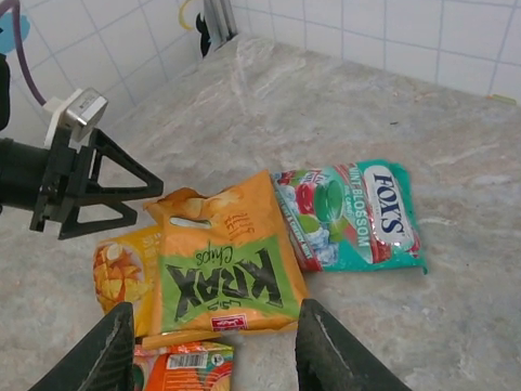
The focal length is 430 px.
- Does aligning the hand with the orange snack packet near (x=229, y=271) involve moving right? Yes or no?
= Yes.
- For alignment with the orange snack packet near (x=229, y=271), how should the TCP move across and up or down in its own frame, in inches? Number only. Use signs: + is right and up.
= [0.6, -7.1]
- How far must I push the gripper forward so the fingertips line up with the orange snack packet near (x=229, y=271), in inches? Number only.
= 9.3
